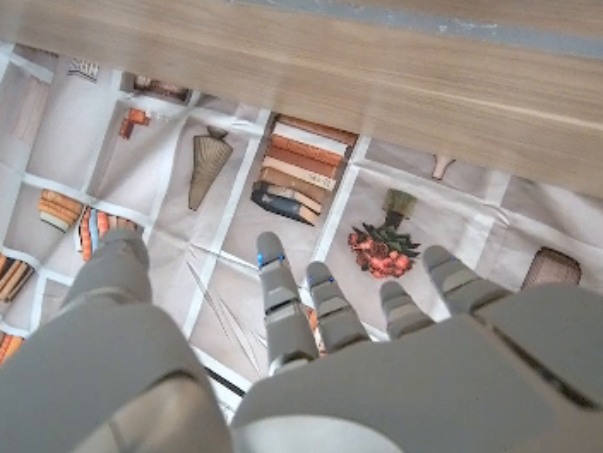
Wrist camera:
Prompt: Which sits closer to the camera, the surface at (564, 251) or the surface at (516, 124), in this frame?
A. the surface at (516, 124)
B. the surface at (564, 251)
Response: A

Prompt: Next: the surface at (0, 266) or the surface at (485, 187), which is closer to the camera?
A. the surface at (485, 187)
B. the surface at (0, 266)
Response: A

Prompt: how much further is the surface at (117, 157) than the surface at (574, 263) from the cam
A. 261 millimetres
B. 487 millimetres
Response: A

